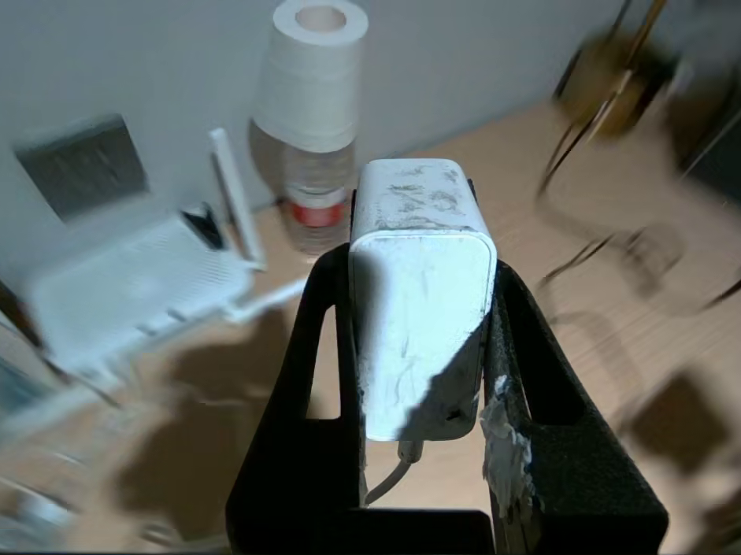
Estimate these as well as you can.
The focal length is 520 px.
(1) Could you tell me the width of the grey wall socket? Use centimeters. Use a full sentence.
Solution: Measured across, the grey wall socket comes to 9.2 centimeters.
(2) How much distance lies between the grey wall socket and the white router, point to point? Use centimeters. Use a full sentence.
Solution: Going straight from the grey wall socket to the white router covers 13.6 centimeters.
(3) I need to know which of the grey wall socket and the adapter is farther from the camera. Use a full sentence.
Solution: Of the grey wall socket and the adapter, the one sitting further away is the grey wall socket.
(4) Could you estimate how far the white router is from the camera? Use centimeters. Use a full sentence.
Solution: Along the camera's viewing axis, the white router is 54.4 centimeters out.
